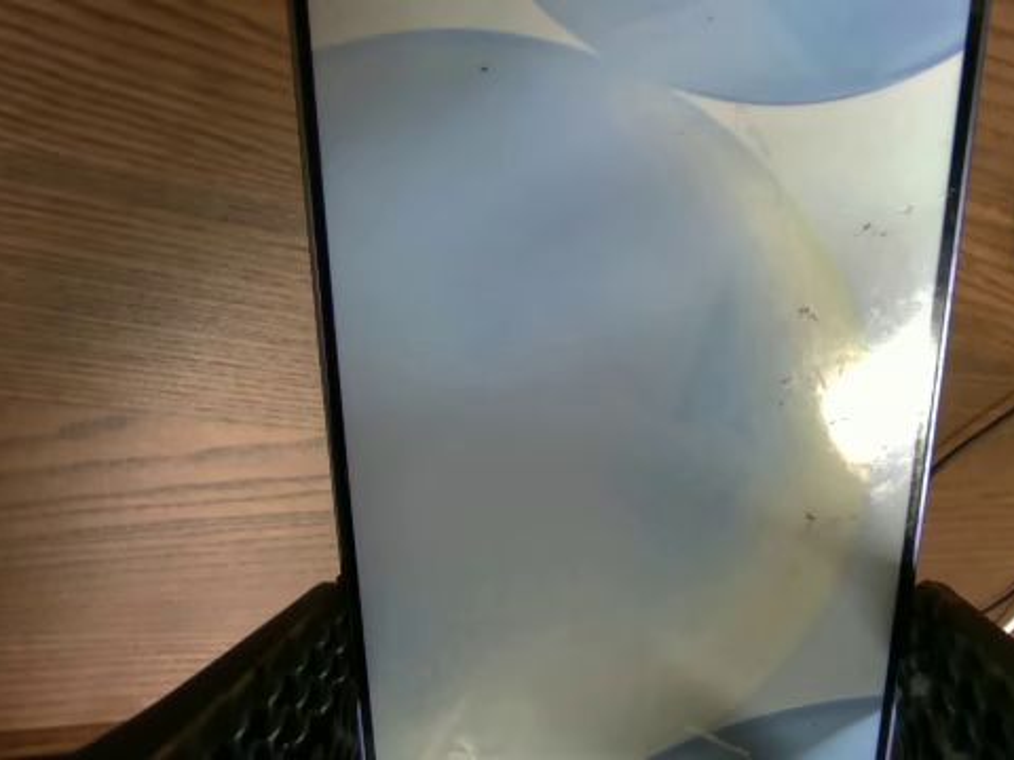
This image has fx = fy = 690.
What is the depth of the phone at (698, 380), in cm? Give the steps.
Physical span ≈ 7.4 cm
Edges: (326, 380), (936, 380)
Apparent span = 936 - 326 = 610 px
Depth = focal length × physical span / apparent span = 690 × 7.4 / 610 = 8.4 cm
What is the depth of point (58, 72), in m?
0.191
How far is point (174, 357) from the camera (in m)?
0.244
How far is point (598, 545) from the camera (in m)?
0.090
